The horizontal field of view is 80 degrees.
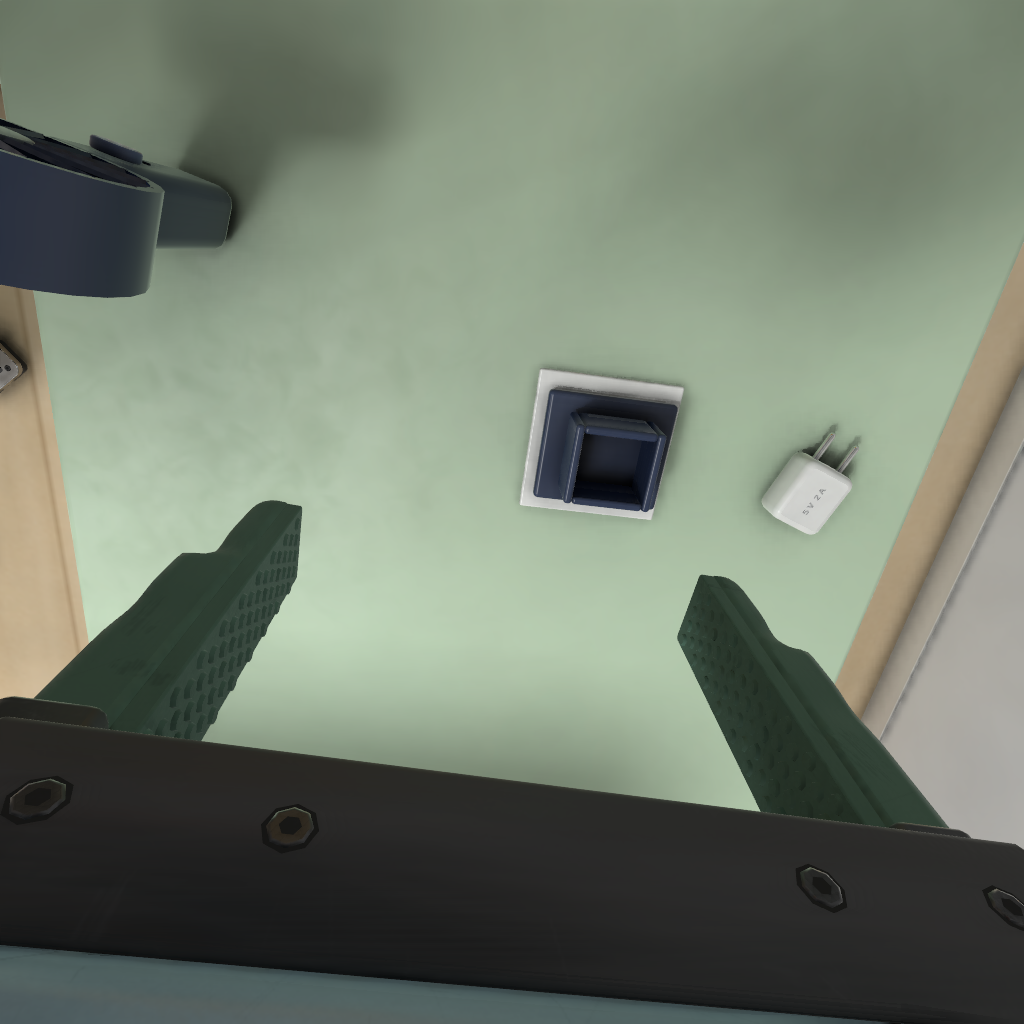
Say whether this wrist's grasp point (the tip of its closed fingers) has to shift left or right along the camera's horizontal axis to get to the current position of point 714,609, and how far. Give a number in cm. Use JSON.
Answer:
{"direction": "right", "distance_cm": 5.0}

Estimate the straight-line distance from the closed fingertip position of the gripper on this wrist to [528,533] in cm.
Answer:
26.1

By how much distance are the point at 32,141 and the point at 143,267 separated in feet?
0.142

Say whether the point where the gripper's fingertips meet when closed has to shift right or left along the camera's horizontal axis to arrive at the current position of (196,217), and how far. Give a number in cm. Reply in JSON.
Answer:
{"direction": "left", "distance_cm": 14.6}

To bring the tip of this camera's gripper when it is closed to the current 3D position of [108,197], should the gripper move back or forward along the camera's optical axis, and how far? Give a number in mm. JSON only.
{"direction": "forward", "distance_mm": 19}

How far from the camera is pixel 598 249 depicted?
34.4 centimetres

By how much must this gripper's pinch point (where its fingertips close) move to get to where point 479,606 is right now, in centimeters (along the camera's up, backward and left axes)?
(-5.1, -28.2, 2.0)

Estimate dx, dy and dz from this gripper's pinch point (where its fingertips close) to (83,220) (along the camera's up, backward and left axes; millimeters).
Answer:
(96, -15, 115)

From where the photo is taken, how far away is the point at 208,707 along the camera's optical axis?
0.100 metres

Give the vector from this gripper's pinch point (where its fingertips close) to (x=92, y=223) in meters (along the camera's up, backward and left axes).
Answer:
(0.096, -0.018, 0.114)

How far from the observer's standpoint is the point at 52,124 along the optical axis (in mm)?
311

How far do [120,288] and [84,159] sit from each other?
0.047 meters

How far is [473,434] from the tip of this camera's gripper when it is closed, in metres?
0.242

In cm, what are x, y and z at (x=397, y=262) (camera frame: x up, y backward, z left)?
(14.0, -34.3, 6.4)

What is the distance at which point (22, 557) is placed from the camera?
1.004 meters

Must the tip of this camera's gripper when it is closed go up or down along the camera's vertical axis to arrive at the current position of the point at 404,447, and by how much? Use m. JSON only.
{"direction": "up", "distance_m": 0.056}

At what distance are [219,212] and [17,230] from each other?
0.175 metres

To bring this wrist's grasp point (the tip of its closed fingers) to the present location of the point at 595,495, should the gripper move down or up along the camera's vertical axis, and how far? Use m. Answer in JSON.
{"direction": "up", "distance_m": 0.026}

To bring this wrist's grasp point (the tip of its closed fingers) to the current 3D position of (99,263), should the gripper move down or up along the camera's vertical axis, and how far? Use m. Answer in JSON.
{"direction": "up", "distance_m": 0.088}

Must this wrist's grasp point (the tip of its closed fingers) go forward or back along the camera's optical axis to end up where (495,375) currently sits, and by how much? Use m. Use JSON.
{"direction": "forward", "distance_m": 0.218}
